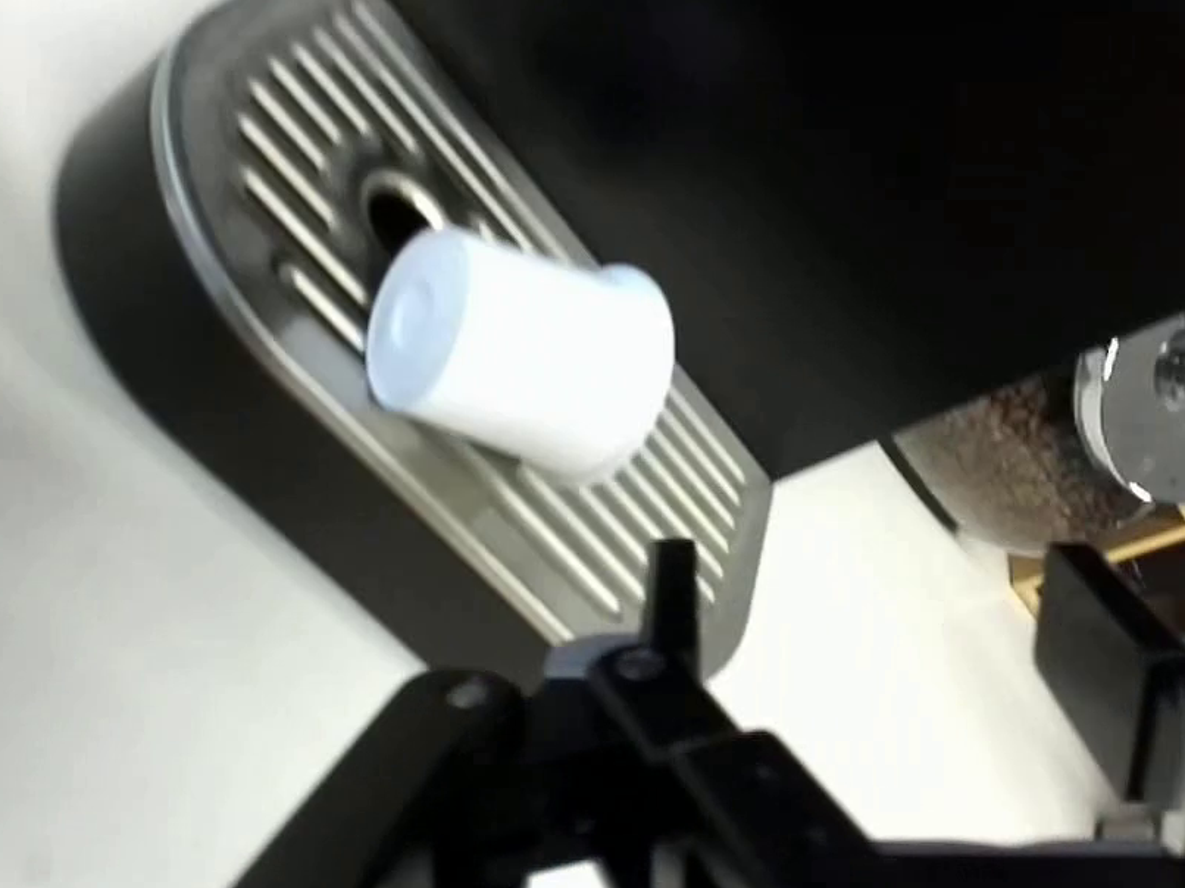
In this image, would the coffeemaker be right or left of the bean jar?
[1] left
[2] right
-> 1
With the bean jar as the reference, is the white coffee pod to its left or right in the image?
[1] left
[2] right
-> 1
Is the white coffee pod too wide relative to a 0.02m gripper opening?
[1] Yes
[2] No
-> 1
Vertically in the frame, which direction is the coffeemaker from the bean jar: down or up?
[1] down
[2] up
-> 2
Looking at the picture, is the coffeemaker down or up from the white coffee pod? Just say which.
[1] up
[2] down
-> 1
